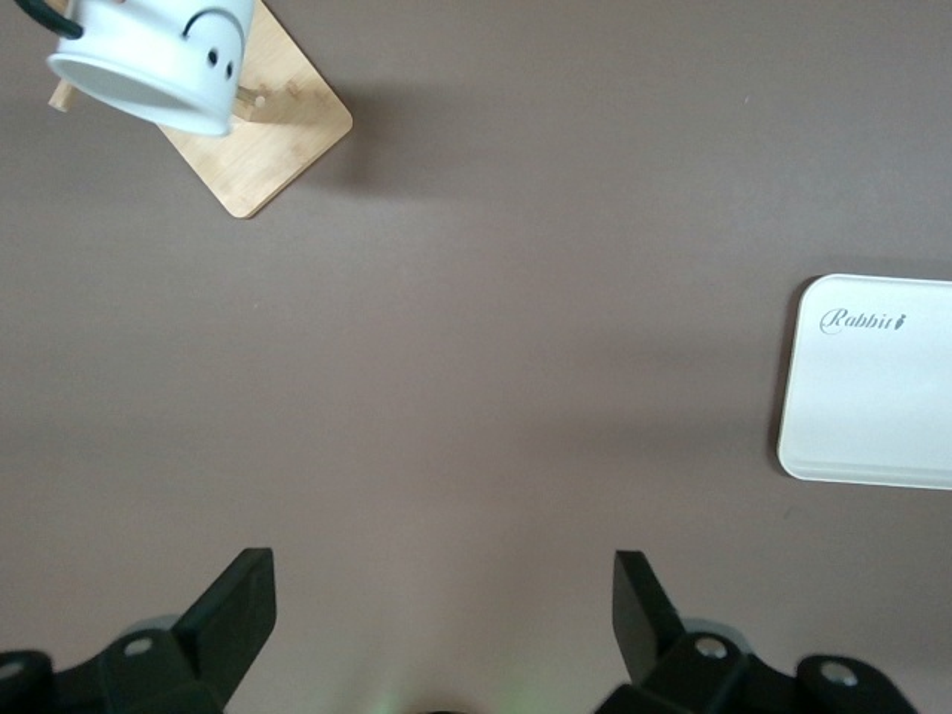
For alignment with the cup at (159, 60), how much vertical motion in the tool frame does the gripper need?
up 21.2 cm
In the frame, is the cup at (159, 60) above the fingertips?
yes
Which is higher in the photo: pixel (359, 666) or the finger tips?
the finger tips
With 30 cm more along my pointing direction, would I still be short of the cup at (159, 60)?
no
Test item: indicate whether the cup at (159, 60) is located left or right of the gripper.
left
